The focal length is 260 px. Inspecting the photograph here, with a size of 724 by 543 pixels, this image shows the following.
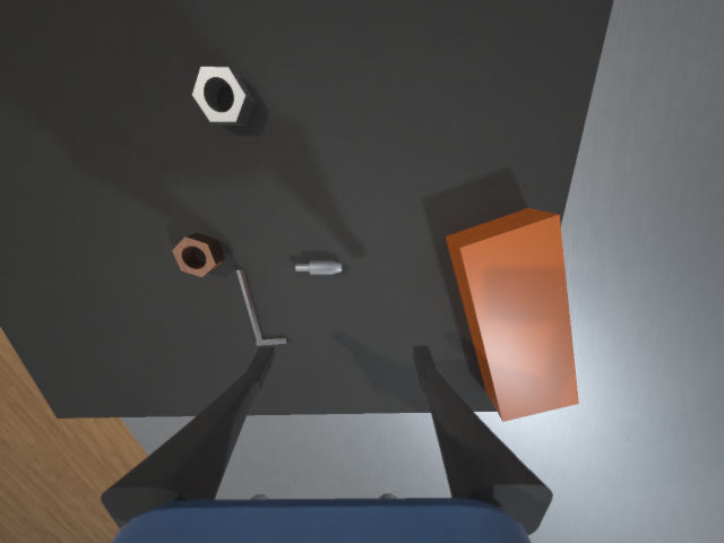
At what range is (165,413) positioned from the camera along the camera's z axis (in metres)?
0.25

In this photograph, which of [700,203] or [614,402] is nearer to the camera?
[700,203]

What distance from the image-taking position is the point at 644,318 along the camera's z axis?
0.666ft

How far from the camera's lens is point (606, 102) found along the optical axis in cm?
15.3

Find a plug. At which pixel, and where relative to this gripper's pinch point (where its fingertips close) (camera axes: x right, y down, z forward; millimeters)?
(320, 267), offset (-18, -49, 30)

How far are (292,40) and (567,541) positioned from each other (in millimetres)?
565

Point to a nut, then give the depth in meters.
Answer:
[192, 260], 0.185 meters

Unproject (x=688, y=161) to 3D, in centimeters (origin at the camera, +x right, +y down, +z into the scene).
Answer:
(20.7, -7.0, 16.3)

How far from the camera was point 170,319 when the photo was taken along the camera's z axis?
0.21 meters

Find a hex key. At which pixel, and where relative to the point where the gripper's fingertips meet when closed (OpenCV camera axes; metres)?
[253,315], offset (-0.075, -0.012, 0.052)

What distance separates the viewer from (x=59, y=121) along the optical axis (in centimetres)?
16.0

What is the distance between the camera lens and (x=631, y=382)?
0.23 meters

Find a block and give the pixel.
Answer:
(518, 311)

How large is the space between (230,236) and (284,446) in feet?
0.71

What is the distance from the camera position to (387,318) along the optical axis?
206mm

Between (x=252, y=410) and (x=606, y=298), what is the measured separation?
315 mm

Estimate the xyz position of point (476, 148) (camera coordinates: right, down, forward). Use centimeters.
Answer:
(7.2, -7.7, 16.2)

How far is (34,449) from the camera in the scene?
4.042 ft

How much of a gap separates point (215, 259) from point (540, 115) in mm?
227

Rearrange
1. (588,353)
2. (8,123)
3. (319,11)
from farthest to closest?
(588,353), (8,123), (319,11)

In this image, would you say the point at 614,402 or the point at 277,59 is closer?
the point at 277,59
